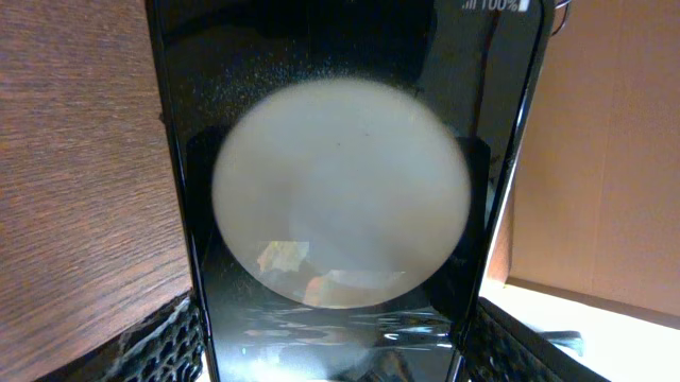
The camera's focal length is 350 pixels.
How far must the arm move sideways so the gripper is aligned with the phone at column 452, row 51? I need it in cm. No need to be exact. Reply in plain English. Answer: Maybe 2 cm right.
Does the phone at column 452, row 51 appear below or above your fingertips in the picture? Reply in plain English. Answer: In the picture, the phone at column 452, row 51 is above the fingertips.
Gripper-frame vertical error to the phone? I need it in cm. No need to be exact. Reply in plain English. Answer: Jog 7 cm up.
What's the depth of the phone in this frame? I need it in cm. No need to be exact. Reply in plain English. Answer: 6 cm.
